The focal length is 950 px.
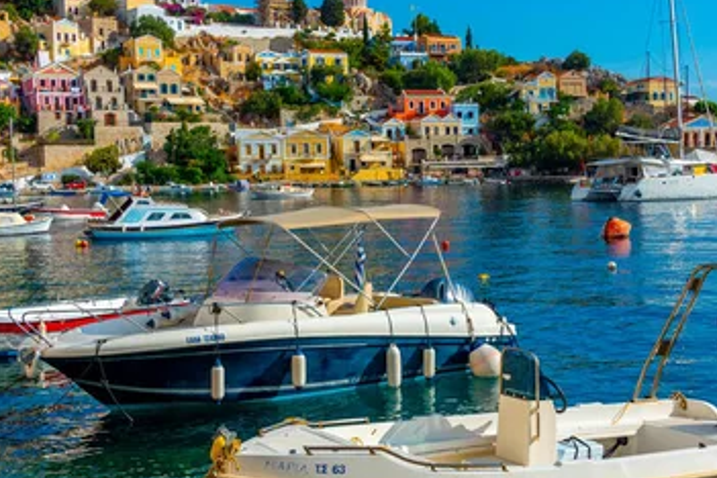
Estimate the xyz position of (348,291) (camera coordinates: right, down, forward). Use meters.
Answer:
(-0.23, 1.25, 22.89)

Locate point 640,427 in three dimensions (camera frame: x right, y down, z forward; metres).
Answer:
(3.57, 2.40, 11.90)

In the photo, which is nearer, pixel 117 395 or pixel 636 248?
pixel 117 395

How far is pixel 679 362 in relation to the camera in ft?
68.3

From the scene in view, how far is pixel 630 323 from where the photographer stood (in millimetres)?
25239

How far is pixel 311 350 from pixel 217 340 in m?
1.72

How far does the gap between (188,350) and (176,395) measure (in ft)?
2.88

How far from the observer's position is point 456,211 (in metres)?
70.0

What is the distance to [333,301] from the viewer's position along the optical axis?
18807 mm

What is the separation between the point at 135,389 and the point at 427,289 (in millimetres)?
6731

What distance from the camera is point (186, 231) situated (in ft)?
176

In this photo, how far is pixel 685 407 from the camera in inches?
483

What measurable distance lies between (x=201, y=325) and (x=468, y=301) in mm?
5903

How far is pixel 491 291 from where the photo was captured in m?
31.8

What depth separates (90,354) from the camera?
631 inches

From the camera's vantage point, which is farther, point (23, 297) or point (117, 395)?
point (23, 297)

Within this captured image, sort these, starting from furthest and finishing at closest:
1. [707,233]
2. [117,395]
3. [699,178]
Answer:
[699,178]
[707,233]
[117,395]

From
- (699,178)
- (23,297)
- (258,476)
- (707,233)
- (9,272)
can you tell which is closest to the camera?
(258,476)

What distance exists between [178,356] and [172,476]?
9.37 feet

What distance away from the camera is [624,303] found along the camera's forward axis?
28571 millimetres

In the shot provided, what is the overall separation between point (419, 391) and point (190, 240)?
37.3 metres

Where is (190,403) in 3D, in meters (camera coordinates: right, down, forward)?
(-2.88, 2.84, 16.66)

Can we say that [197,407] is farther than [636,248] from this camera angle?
No
